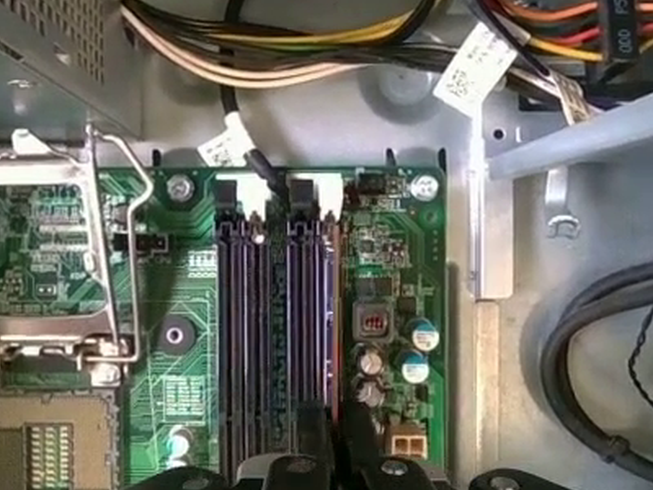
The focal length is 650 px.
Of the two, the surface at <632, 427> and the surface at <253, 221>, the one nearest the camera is the surface at <253, 221>.
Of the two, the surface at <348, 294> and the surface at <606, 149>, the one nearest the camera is the surface at <606, 149>.
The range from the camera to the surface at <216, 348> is 18.8 centimetres.
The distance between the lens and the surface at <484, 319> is 20.6 centimetres.
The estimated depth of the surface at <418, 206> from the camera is 19.3 centimetres.
